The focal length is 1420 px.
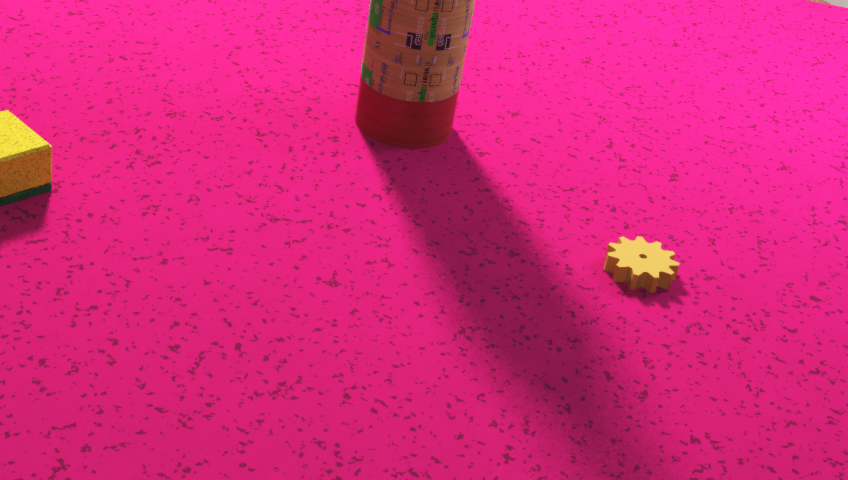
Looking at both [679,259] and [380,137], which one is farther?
[380,137]

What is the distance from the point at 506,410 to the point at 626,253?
0.617 ft

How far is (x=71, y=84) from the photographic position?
1.080 metres

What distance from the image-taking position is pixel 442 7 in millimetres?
1011

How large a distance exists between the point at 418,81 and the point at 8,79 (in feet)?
1.021

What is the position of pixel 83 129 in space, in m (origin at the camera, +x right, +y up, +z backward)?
(-0.246, 0.080, -1.027)

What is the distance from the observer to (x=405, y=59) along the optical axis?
1.032 meters

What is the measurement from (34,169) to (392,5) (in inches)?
10.85

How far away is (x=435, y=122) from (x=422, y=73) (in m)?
0.046

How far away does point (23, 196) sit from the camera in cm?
93.8

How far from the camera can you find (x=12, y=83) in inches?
42.06

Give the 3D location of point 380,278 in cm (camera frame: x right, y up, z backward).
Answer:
(-2.8, -2.5, -92.4)

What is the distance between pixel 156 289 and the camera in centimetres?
88.0

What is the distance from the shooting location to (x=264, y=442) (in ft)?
2.552

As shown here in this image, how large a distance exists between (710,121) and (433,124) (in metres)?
0.259

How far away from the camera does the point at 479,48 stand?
4.058ft

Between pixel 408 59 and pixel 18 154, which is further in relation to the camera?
pixel 408 59

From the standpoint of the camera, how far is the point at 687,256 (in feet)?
3.283

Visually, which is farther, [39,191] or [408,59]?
[408,59]

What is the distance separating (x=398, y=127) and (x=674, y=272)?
237 millimetres

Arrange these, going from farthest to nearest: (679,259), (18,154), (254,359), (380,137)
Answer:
(380,137) → (679,259) → (18,154) → (254,359)

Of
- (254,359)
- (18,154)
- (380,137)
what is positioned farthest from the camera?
(380,137)

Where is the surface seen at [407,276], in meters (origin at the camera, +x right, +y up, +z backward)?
(-0.011, -0.024, -0.931)
